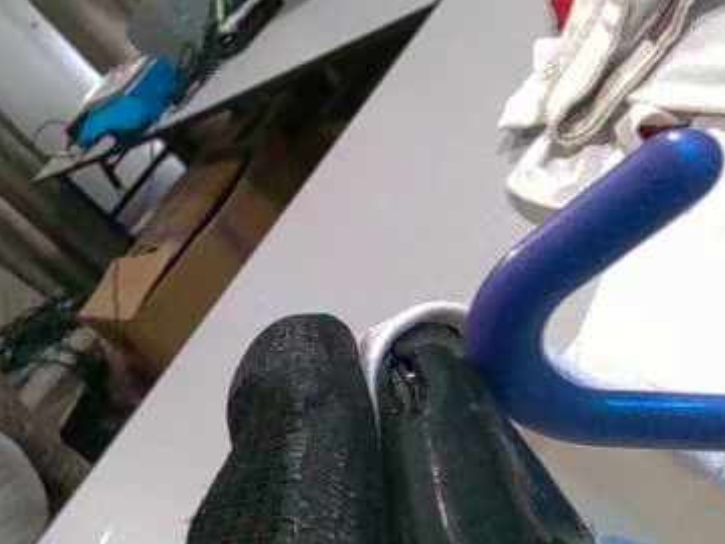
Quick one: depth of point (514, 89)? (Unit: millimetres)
655 mm
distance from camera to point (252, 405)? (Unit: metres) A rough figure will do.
0.08 m
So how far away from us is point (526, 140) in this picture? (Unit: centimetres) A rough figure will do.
59 cm
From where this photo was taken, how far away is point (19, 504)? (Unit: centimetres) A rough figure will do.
117 cm
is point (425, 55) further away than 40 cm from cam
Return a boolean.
True
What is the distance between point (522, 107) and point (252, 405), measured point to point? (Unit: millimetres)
531 mm
